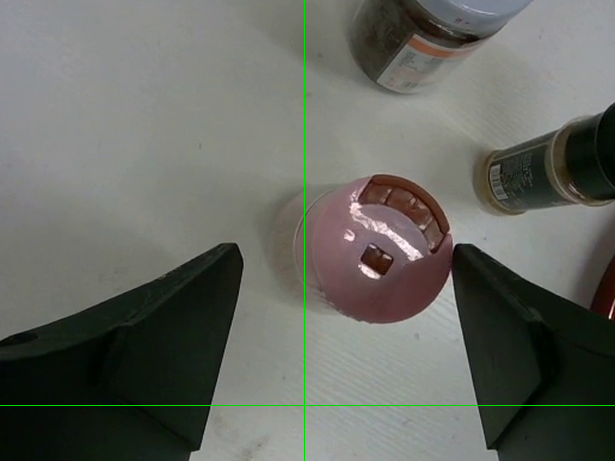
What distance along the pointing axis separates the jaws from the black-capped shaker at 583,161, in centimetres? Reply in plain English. Looking down the gripper's axis, the fingertips are behind the black-capped shaker at 583,161 by 4.8 cm.
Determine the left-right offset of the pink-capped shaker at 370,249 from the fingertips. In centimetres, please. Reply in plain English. In the left-right direction, the pink-capped shaker at 370,249 is displaced from the claw by 0.8 cm right.
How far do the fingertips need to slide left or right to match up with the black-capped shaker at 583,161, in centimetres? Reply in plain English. The horizontal offset in the image from the tool tip to the black-capped shaker at 583,161 is 9.4 cm right.
